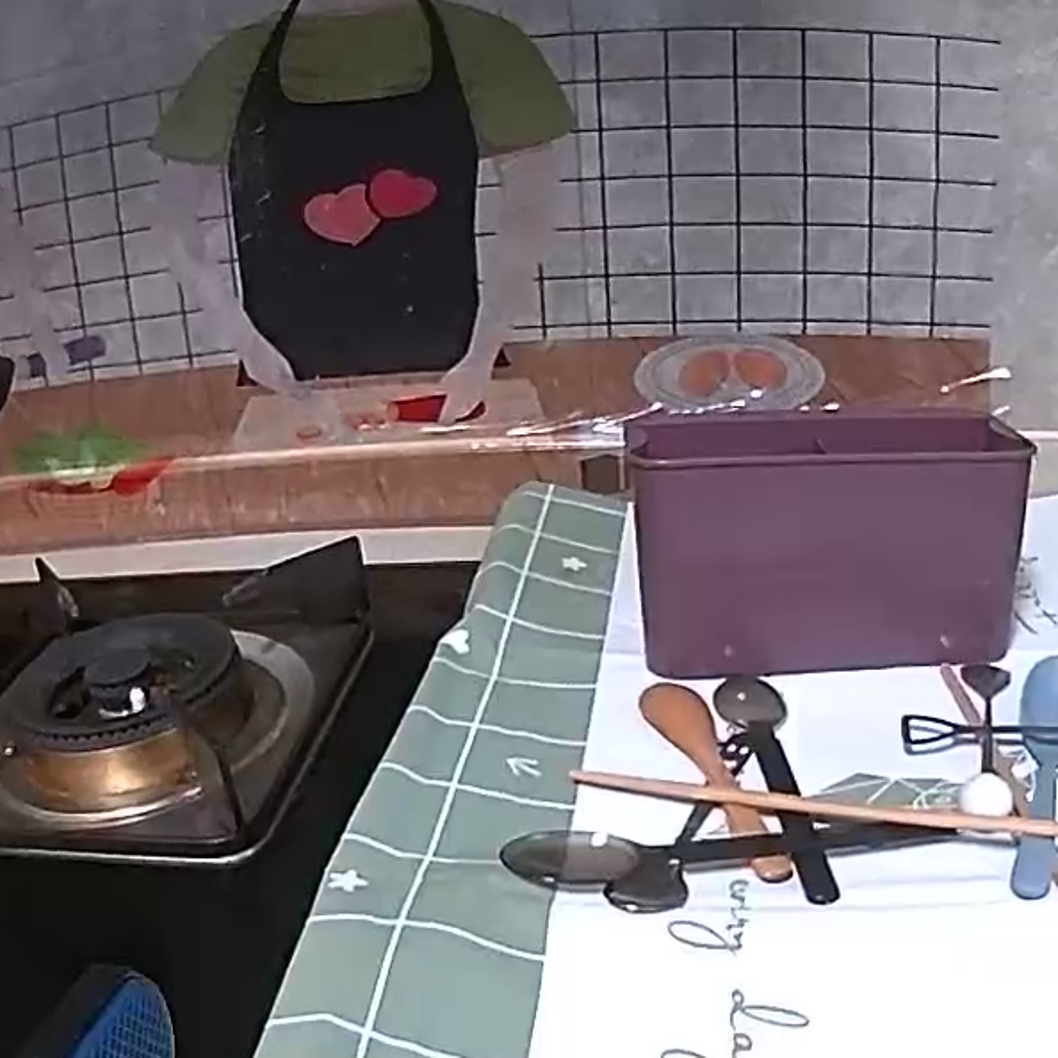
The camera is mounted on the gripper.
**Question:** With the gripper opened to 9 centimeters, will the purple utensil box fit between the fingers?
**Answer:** no

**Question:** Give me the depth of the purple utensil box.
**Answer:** 48.3 centimeters

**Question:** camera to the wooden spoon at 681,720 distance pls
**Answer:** 48.0 centimeters

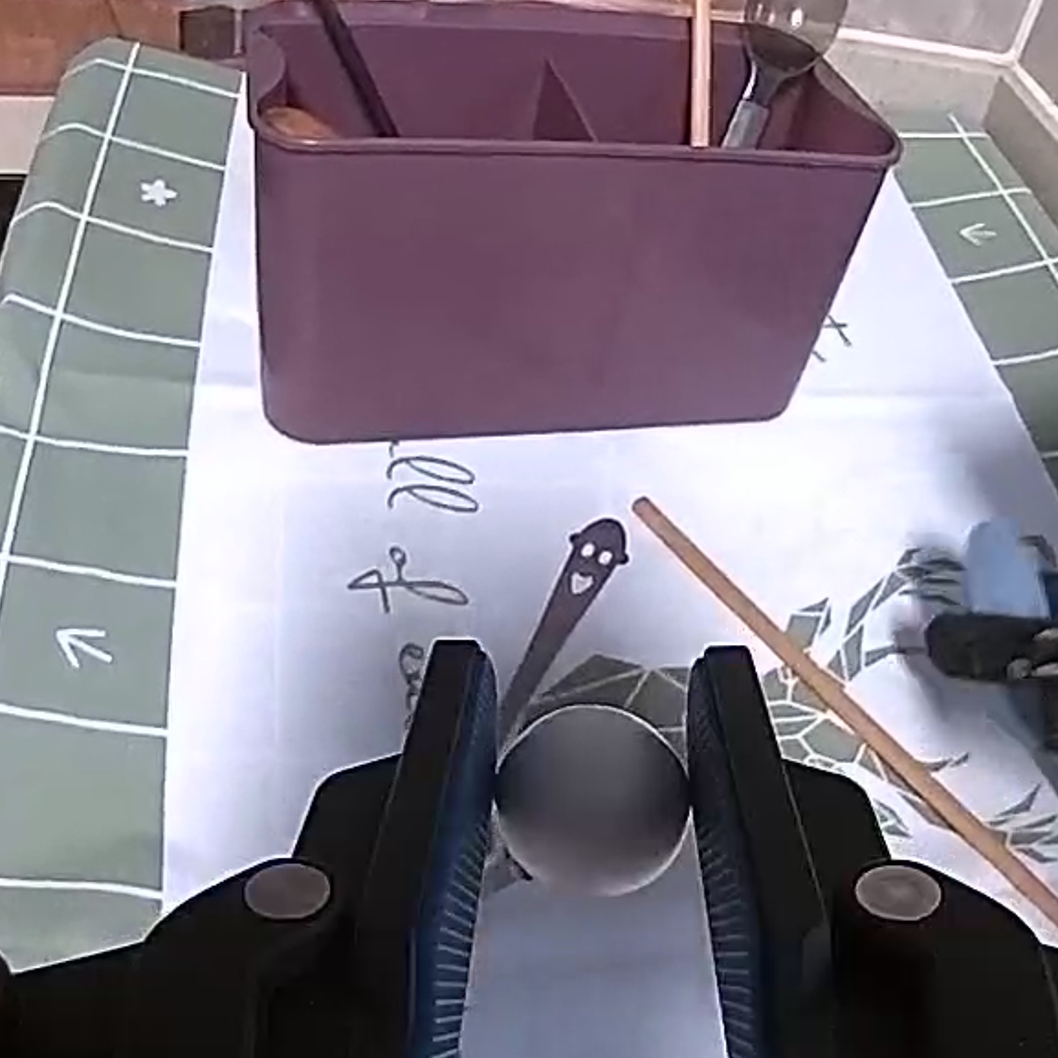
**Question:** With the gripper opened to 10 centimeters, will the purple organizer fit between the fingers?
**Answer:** no

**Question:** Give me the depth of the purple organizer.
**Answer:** 30.9 centimeters

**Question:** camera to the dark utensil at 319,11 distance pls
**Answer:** 31.9 centimeters

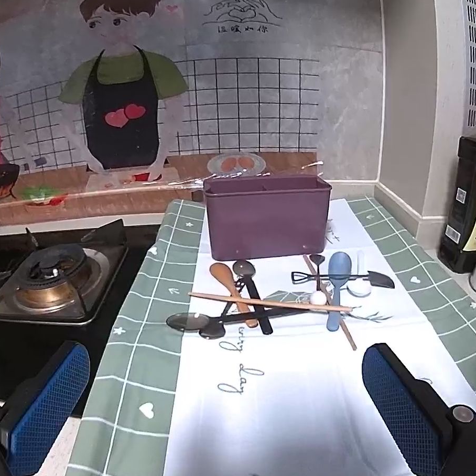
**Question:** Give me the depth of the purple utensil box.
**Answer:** 45.9 centimeters

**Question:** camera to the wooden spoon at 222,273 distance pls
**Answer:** 45.8 centimeters

